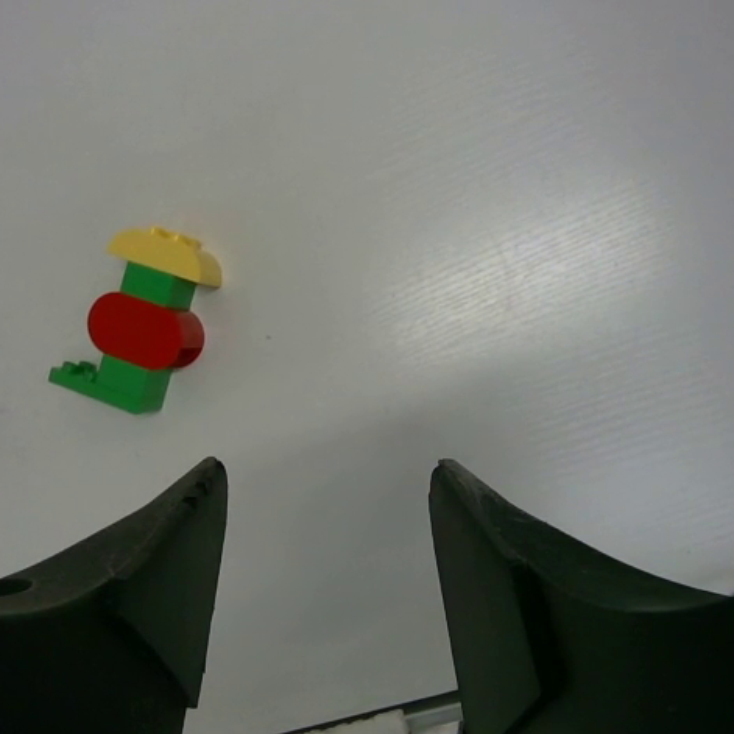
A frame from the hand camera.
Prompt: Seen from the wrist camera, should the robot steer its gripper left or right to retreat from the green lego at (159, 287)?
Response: right

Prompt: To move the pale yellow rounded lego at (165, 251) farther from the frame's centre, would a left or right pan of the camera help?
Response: right

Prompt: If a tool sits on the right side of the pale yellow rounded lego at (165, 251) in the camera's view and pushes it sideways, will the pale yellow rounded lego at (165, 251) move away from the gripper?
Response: yes

